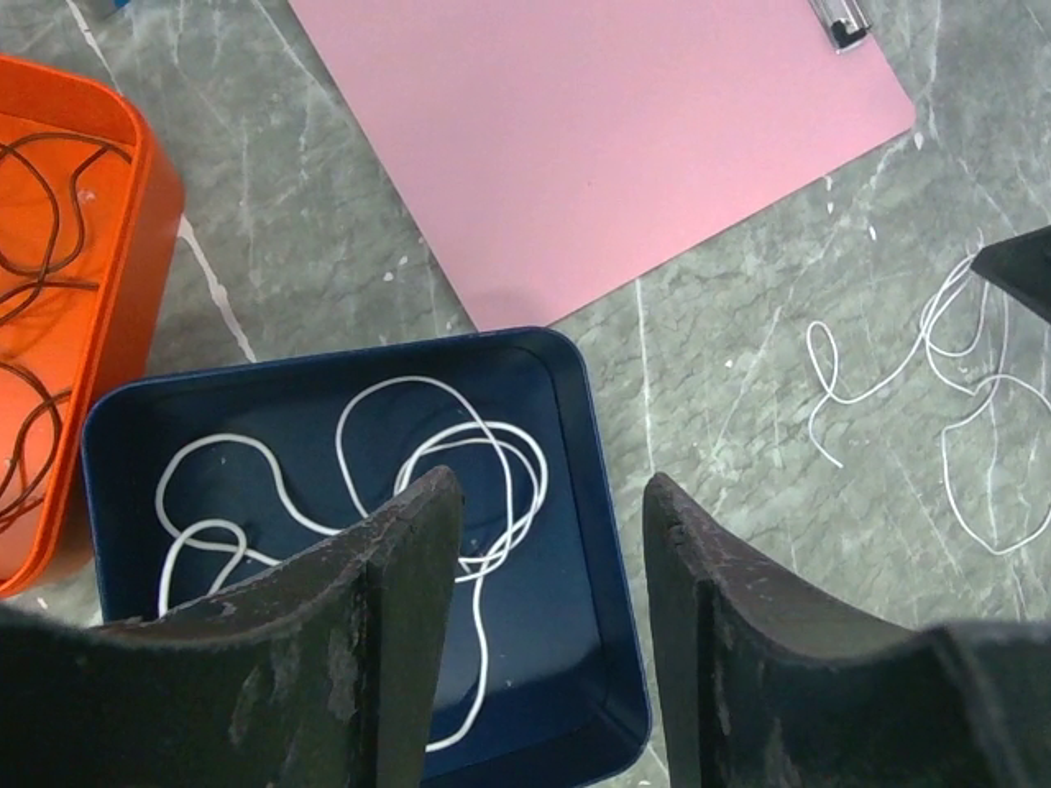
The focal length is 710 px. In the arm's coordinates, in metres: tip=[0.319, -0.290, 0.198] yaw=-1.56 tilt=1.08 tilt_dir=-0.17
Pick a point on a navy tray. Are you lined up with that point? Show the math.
Navy tray: at (559, 734)
Where the gripper would land if lowered vertically: (437, 497)
Error right in the picture ≈ 0.060 m
Error up in the picture ≈ -0.108 m
Picture right, in the arm's axes = (cos(yaw), sin(yaw)) = (cos(-1.56), sin(-1.56)) = (0.011, -1.000)
Picture up, in the arm's axes = (-sin(yaw), cos(yaw)) = (1.000, 0.011)
Move = error right * picture right + error up * picture up = 0.060 * (0.011, -1.000) + (-0.108) * (1.000, 0.011) = (-0.107, -0.061) m
New position = tip + move = (0.319, -0.290) + (-0.107, -0.061) = (0.212, -0.351) m
Length of the move = sqrt((-0.107)^2 + (-0.061)^2) = 0.123 m
Lined up (within 0.02 m)? 0.123 >= 0.02, so no
